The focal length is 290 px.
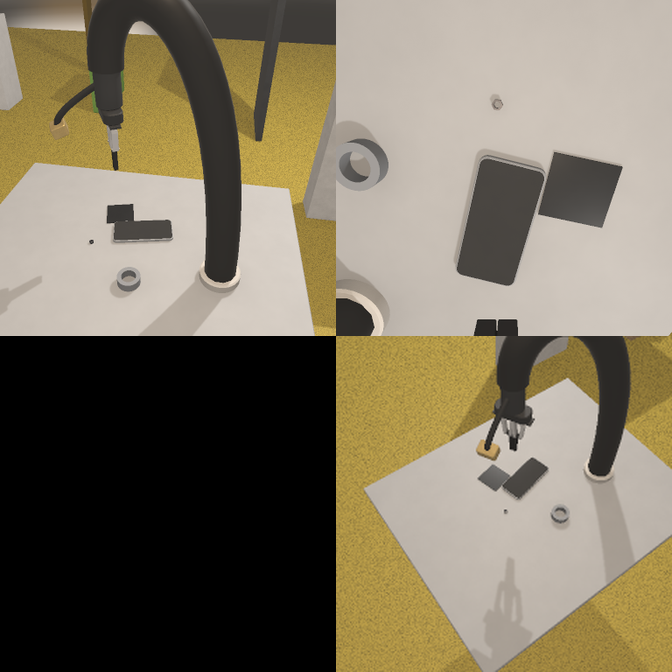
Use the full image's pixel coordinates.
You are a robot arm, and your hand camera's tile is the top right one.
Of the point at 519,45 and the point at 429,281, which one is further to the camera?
the point at 429,281

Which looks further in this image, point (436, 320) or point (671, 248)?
point (436, 320)

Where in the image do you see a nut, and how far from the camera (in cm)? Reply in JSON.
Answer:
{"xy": [495, 107], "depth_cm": 28.0}

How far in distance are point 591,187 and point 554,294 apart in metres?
0.142

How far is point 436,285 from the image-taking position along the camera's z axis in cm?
35.5

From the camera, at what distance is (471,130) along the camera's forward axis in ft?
0.964

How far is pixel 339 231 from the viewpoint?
1.122 feet

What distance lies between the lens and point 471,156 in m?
0.302

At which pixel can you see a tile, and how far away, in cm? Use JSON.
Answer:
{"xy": [579, 190], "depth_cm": 30.1}

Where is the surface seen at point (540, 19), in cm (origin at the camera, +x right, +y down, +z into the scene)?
(3.2, -13.2, 25.8)

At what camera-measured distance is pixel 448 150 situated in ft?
0.991

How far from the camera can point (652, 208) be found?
0.995 ft

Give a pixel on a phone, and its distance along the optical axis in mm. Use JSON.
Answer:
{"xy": [499, 220], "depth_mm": 312}

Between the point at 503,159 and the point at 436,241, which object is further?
the point at 436,241

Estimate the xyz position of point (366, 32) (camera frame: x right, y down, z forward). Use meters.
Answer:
(-0.128, -0.125, 0.274)

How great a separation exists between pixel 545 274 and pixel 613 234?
3.55 inches

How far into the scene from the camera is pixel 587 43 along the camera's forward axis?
0.261 m

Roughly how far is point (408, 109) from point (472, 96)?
66 mm

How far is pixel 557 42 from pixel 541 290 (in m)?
0.273

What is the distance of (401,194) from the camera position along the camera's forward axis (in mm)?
322
